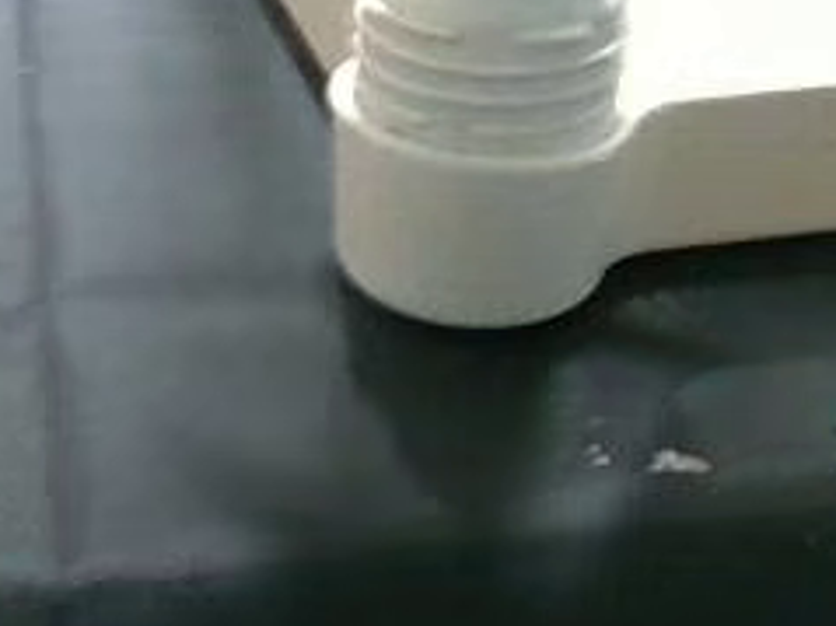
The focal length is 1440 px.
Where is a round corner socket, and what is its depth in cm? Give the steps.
Pixel: (452, 239)
Edge pixels: (332, 177), (615, 245)
Apparent size = sqrt((615 - 332)^2 + (245 - 177)^2) = 291 px
Actual size ≈ 5.3 cm
Distance = focal length * actual size / apparent size = 1440 * 5.3 / 291 = 26.2 cm
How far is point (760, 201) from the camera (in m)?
0.274
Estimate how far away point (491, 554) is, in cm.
21.8
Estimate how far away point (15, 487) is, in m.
0.225
